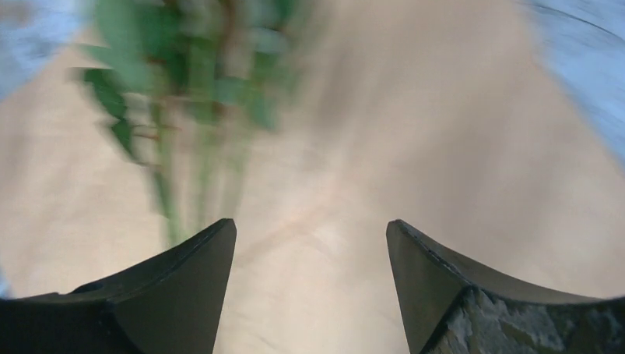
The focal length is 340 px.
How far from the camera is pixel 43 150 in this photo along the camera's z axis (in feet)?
1.144

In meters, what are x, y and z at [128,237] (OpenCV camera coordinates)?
(-0.186, 0.061, 0.336)

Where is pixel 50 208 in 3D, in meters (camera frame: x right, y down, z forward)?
(-0.279, 0.034, 0.354)

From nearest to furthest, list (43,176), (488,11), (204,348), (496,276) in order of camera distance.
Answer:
(496,276) → (204,348) → (488,11) → (43,176)

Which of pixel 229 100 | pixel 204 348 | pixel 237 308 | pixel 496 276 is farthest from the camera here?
pixel 237 308

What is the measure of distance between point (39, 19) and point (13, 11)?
0.032 m

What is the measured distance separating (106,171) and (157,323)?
0.311m

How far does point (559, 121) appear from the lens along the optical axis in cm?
23.8

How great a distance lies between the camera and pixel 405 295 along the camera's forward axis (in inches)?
4.65

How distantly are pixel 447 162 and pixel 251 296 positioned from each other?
20.9 centimetres

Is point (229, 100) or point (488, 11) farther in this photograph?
point (229, 100)

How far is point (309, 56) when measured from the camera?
273 millimetres

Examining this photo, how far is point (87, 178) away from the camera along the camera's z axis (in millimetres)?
339

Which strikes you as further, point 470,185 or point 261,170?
point 261,170

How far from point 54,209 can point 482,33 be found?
434mm

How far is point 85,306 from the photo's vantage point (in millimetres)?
51

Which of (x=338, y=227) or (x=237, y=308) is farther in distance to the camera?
(x=237, y=308)

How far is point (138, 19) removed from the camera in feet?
0.716

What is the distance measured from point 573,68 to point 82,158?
43.1 centimetres

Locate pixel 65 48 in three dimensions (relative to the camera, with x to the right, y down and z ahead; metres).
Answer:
(-0.241, -0.125, 0.328)

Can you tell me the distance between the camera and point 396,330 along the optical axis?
0.931 ft

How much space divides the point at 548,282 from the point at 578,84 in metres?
0.146

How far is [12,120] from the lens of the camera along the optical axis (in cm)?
35.4
